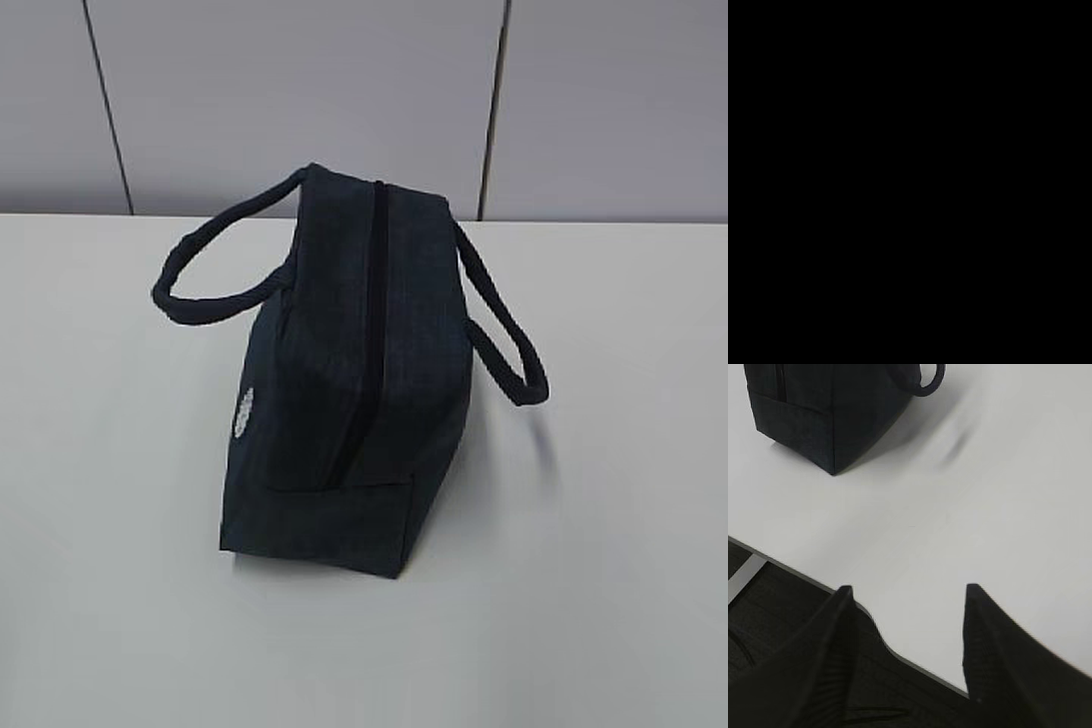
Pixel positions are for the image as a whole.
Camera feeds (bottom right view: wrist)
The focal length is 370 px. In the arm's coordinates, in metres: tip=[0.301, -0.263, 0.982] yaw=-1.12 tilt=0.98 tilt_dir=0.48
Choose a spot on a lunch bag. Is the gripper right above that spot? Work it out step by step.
Lunch bag: pixel (829, 406)
Spot straight below the gripper: (916, 702)
Error right in the image ~ -0.078 m
Error up in the image ~ 0.268 m
Image right, in the arm's axes = (cos(yaw), sin(yaw)) = (cos(-1.12), sin(-1.12)) = (0.436, -0.900)
Image up, in the arm's axes = (-sin(yaw), cos(yaw)) = (0.900, 0.436)
Move = error right * image right + error up * image up = -0.078 * (0.436, -0.900) + 0.268 * (0.900, 0.436) = (0.207, 0.187) m
New position = tip + move = (0.301, -0.263) + (0.207, 0.187) = (0.508, -0.076) m
Distance to move = sqrt(0.207**2 + 0.187**2) = 0.279 m
Lined up (within 0.02 m)? 0.279 >= 0.02, so no
